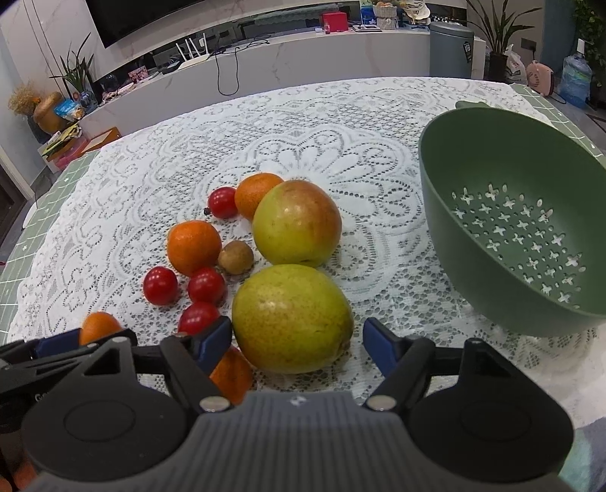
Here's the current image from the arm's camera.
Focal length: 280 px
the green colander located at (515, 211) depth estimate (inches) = 8
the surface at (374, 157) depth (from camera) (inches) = 11
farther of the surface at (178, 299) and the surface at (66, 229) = surface at (66, 229)
